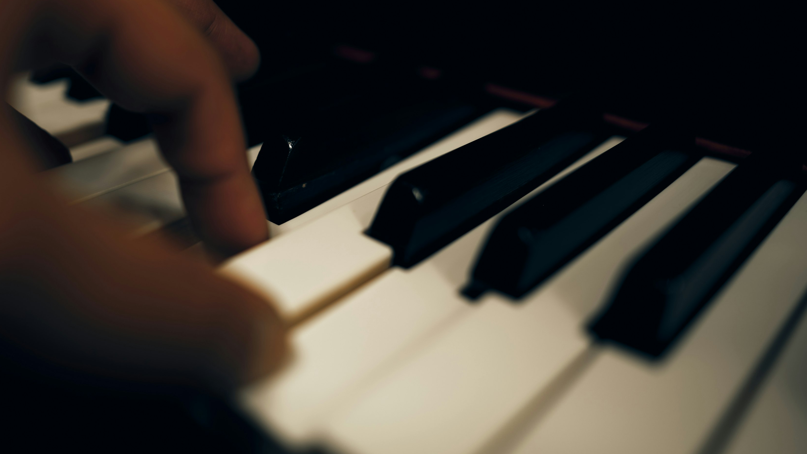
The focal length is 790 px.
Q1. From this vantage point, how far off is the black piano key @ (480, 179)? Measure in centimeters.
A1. 20.8cm.

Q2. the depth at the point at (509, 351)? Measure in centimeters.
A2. 16.1cm.

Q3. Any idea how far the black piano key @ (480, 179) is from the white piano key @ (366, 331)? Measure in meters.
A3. 0.061m.

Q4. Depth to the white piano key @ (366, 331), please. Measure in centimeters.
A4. 16.6cm.

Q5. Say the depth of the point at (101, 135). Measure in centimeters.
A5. 29.3cm.

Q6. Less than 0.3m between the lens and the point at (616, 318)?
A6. Yes.

